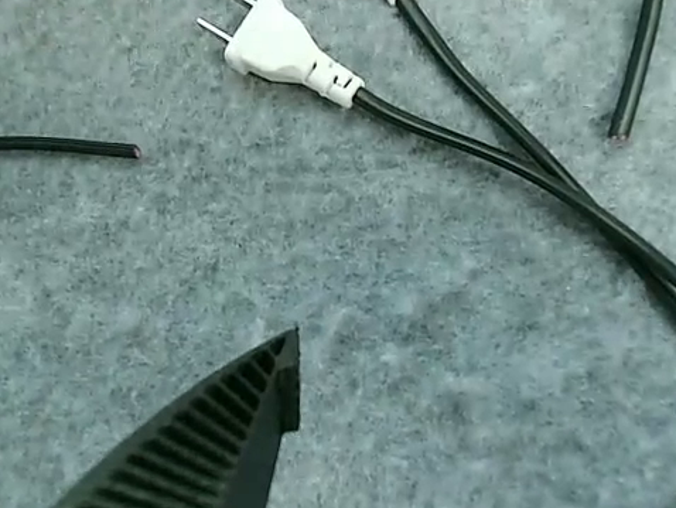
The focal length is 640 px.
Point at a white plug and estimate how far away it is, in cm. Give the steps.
Location: (273, 47)
Opposite edges: (257, 74), (305, 28)
Apparent size = √((305 − 257)² + (74 − 28)²) = 66 px
True size ≈ 1.9 cm
Depth = focal length × true size ÷ apparent size = 640 × 1.9 ÷ 66 = 18.4 cm
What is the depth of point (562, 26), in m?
0.179
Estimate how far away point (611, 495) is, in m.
0.157
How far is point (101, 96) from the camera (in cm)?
20.0
